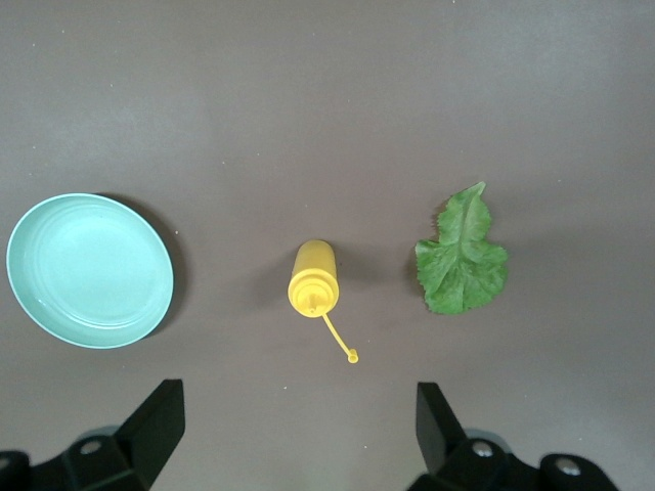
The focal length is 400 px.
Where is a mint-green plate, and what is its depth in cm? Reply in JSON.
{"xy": [89, 268], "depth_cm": 49.6}
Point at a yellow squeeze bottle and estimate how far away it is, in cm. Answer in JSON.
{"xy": [312, 285], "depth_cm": 35.5}
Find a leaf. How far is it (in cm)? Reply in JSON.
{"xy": [463, 271], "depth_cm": 50.0}
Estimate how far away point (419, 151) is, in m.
0.47
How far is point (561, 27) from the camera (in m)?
0.44
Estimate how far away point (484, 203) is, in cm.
48.9
